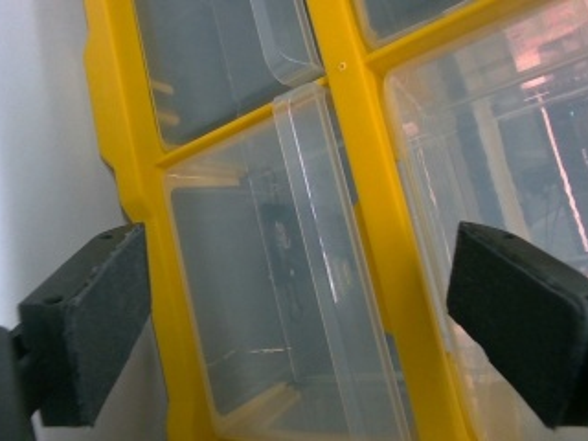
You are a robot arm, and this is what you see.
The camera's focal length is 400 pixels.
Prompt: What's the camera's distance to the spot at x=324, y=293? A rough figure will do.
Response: 12 centimeters.

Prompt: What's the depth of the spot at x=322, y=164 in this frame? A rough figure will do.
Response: 12 centimeters.

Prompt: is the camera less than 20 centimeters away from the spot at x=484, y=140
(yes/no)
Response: Yes.

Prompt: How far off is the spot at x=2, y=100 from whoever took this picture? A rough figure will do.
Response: 14 centimeters.

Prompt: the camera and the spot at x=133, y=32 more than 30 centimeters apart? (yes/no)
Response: No.

